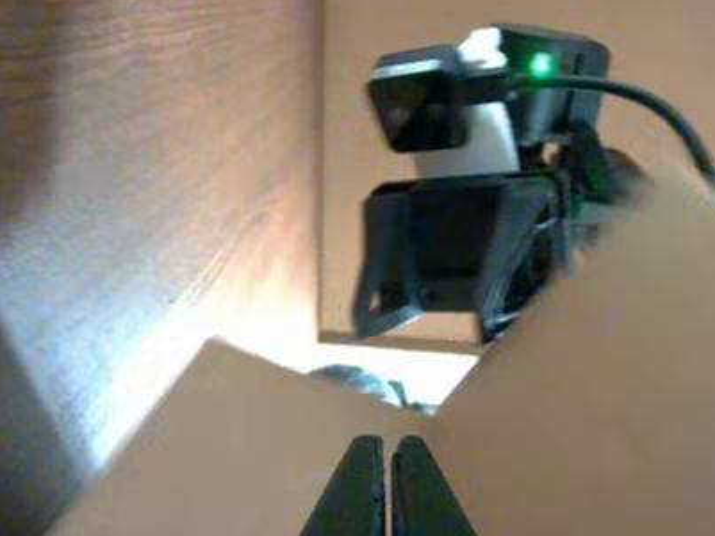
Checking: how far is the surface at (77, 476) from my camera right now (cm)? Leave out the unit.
25.2
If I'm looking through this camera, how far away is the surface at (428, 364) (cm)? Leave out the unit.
106.6
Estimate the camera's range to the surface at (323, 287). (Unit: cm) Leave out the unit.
107.3
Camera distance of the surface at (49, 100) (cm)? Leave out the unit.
21.6
